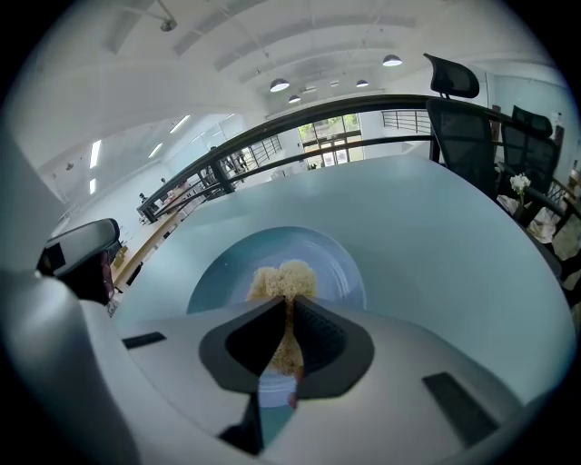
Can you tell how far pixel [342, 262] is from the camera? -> Around 170 millimetres
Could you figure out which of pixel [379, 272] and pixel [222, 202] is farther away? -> Pixel [222, 202]
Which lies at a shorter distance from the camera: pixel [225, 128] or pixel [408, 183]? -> Pixel [408, 183]
